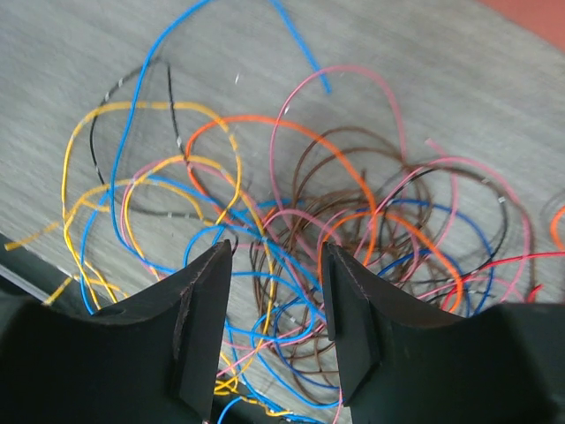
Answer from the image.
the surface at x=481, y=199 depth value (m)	0.190
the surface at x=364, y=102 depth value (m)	0.192
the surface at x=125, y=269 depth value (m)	0.235
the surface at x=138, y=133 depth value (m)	0.217
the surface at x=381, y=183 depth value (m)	0.197
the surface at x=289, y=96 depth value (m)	0.198
